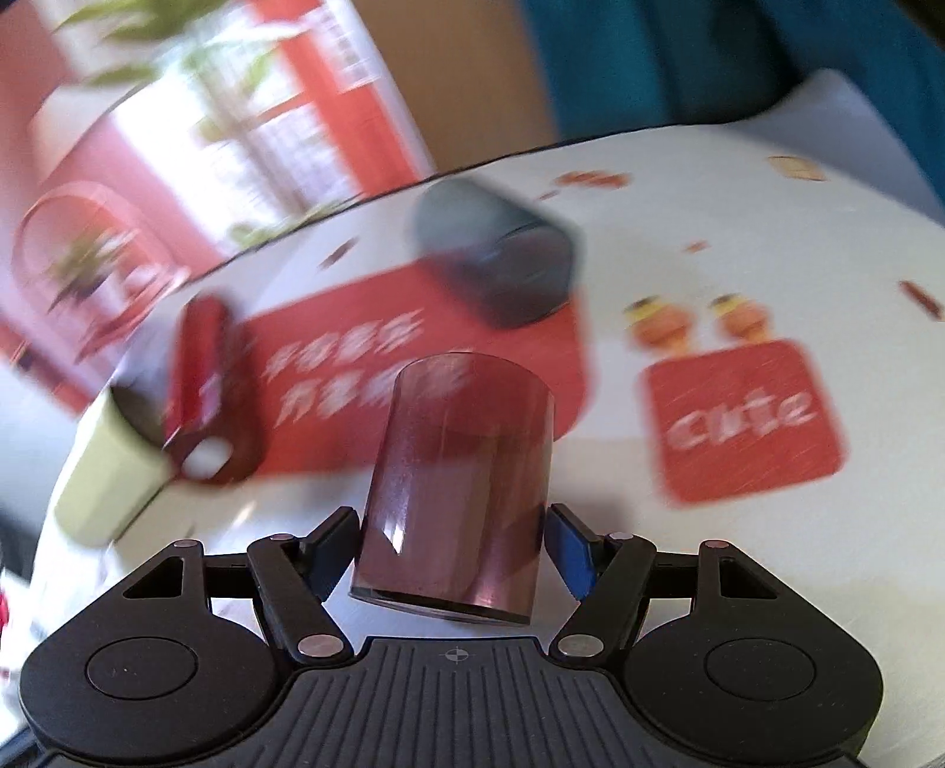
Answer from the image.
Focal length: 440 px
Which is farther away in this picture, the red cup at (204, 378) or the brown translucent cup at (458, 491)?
the red cup
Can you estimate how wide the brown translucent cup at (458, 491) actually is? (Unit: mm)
about 52 millimetres
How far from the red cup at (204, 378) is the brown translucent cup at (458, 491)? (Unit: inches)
about 9.1 inches
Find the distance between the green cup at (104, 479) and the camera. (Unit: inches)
about 9.5 inches
